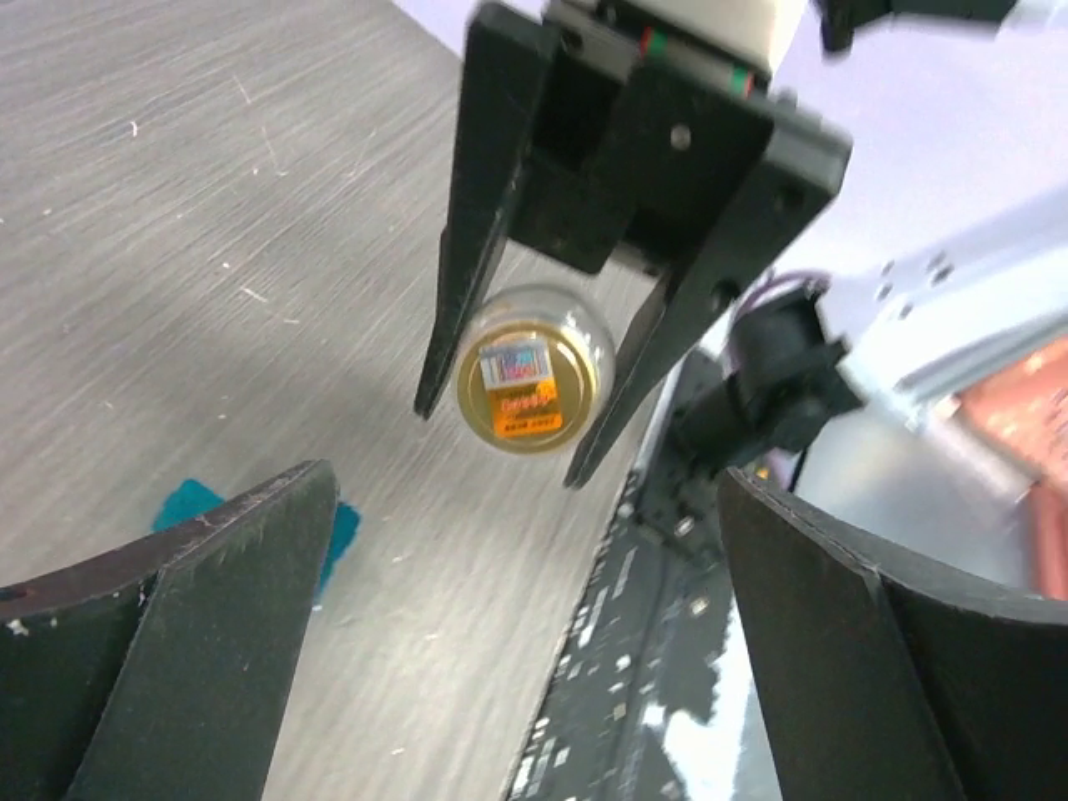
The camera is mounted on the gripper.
The physical width of the lid located at column 528, row 384 comes out to 3.7 centimetres.
